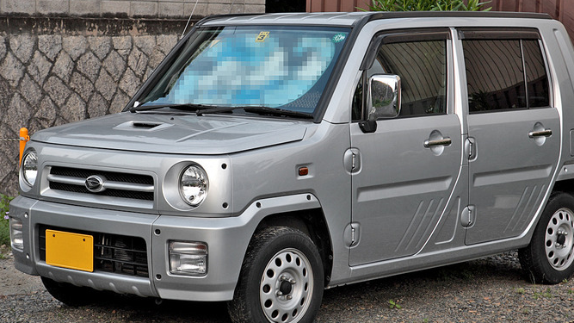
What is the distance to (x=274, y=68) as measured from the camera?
5639 mm

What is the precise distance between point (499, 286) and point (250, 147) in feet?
9.08

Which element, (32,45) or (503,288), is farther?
(32,45)

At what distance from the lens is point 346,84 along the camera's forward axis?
5394 millimetres

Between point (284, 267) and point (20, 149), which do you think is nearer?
point (284, 267)

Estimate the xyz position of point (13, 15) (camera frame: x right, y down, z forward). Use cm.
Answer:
(-286, -153, 975)

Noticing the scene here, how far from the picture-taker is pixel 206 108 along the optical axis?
5.68m

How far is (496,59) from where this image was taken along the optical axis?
6383 millimetres

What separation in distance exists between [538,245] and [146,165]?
319cm

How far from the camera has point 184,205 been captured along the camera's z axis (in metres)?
4.77

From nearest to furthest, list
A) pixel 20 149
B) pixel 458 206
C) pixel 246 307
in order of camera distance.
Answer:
pixel 246 307 < pixel 458 206 < pixel 20 149

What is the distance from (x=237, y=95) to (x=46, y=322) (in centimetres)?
177

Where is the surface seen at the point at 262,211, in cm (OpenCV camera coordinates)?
(-13, 26, 490)

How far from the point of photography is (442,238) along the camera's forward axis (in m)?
5.96

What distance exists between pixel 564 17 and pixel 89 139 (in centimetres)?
596

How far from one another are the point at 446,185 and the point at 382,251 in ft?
2.15

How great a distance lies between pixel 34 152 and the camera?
536 cm

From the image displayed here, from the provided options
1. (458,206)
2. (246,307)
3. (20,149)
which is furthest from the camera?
(20,149)

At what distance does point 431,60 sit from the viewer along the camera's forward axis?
236 inches

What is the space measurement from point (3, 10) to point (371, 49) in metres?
5.43

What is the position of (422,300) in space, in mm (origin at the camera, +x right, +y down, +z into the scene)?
(911, 934, 6288)

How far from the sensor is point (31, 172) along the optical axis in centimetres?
539

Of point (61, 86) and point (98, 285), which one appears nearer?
point (98, 285)
